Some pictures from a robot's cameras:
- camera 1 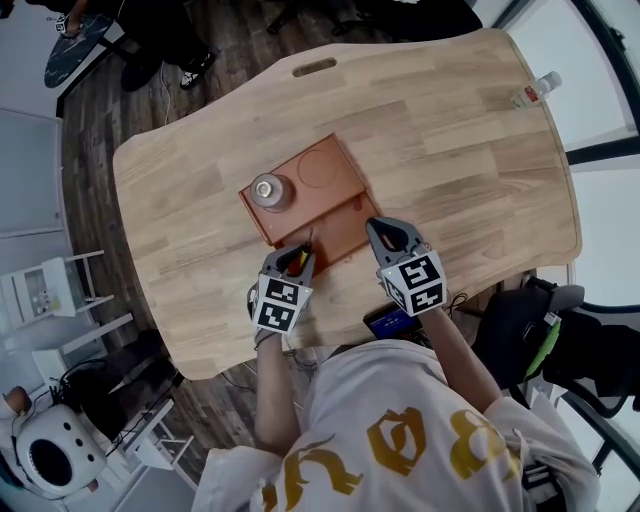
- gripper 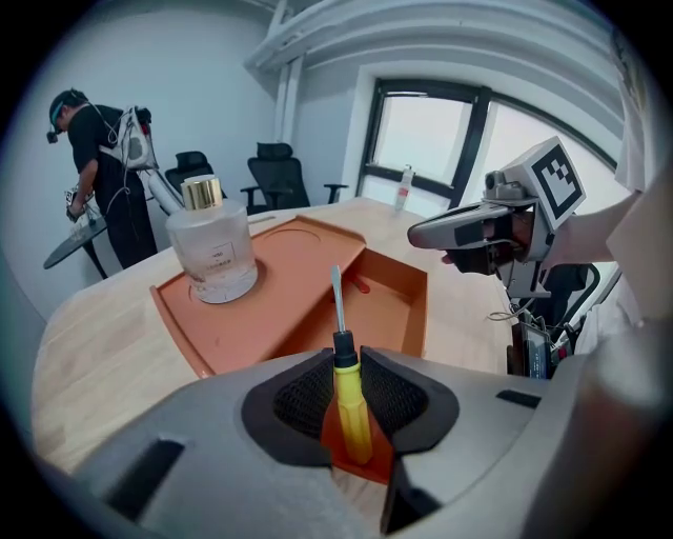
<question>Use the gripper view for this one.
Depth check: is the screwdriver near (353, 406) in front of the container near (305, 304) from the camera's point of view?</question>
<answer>yep</answer>
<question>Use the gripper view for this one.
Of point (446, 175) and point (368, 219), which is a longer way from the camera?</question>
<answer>point (446, 175)</answer>
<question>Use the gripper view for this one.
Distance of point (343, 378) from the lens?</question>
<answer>3.2 inches</answer>
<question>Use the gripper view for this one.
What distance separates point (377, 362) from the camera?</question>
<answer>2.7 inches</answer>
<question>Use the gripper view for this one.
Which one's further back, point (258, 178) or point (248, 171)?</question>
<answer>point (248, 171)</answer>
